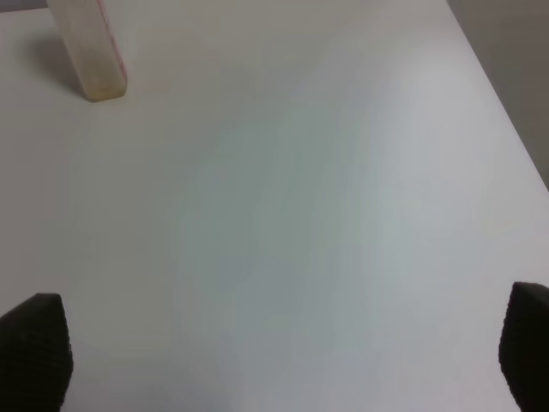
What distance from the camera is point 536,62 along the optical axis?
70.9cm

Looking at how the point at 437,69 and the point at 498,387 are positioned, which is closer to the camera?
the point at 498,387

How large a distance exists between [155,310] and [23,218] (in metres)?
0.137

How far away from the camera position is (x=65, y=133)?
0.469 meters

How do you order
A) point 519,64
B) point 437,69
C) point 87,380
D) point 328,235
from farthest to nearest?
point 519,64, point 437,69, point 328,235, point 87,380

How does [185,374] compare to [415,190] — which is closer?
[185,374]

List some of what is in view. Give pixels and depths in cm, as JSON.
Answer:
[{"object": "bottle", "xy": [90, 51], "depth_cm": 45.9}, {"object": "table", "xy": [299, 214], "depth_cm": 42.0}]

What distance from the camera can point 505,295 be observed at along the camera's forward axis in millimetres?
379

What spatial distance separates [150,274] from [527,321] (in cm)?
30.7

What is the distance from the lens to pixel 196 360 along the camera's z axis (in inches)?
13.44

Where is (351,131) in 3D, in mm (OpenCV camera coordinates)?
(69, -69, 482)

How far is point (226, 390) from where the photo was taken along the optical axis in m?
0.330

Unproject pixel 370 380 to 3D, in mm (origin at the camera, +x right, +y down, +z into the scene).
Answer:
(60, 111, 337)

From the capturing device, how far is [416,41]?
0.575 m

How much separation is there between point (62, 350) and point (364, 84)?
1.506ft

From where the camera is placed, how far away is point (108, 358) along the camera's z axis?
1.118ft

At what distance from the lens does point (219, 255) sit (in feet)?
1.290

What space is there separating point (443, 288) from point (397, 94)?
0.218 meters
